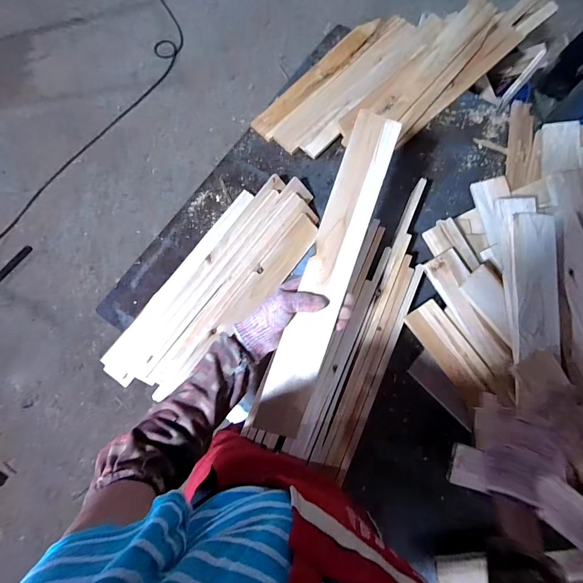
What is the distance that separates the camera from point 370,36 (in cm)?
87.7

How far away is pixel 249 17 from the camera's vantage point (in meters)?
1.650

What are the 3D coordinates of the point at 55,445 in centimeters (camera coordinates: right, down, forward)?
(-92.6, 60.4, 129.3)

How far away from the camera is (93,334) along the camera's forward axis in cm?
142.2

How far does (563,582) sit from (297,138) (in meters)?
0.887

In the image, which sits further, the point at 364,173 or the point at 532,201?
the point at 532,201

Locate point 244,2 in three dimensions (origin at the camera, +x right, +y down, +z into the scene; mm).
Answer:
(-245, -1493, 1703)

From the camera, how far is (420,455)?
0.670 m

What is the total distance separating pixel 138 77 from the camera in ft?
5.352

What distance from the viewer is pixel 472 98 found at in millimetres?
834

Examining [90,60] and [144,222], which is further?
[90,60]

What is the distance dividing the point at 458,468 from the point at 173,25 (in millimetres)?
2182

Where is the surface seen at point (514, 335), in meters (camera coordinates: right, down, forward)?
(0.390, 0.077, 0.576)

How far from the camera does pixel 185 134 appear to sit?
1.572 m

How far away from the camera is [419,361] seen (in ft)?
2.270

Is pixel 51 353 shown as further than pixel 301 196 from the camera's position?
Yes

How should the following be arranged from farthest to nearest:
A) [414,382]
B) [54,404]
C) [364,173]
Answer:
[54,404]
[414,382]
[364,173]

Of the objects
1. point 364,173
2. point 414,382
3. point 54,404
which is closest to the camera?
point 364,173

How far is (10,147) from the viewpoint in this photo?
1.591m

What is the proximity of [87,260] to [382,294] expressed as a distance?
52.79 inches

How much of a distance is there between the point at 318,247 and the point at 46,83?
1.932m

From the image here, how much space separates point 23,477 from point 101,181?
1272mm

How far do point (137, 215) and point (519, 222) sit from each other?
1.414m
